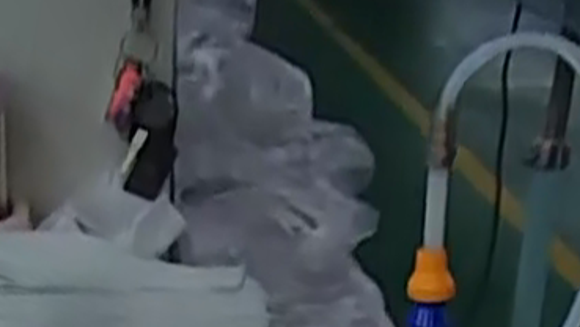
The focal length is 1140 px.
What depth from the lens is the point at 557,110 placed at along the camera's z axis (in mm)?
2066

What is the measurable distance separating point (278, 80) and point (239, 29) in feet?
1.137

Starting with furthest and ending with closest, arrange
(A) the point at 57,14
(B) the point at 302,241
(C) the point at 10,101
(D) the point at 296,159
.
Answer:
(D) the point at 296,159 > (B) the point at 302,241 > (A) the point at 57,14 > (C) the point at 10,101

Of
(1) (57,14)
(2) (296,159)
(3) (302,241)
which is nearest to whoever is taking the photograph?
(1) (57,14)

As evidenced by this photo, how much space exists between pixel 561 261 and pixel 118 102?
64.90 inches

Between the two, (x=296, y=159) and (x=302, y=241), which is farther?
(x=296, y=159)

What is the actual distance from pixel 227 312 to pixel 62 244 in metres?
0.132

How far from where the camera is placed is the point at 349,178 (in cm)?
197.9

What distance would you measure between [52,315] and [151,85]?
22.2 cm

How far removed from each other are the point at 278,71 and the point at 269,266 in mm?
762

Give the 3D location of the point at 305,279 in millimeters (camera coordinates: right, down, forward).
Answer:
(23, 172, 1705)

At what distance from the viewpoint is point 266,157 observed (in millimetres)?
1963

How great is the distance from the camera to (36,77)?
38.47 inches

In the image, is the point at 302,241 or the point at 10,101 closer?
the point at 10,101

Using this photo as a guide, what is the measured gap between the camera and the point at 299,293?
1.678 m

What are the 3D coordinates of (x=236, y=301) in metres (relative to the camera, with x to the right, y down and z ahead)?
(-0.035, 0.091, 0.757)

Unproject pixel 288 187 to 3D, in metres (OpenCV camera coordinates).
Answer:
(-0.003, 0.039, 1.833)

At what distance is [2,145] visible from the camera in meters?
0.815

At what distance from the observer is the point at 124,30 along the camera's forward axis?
858mm

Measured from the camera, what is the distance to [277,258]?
4.815 feet

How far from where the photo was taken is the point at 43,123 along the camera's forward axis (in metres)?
0.864

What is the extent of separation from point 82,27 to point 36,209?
0.488 ft
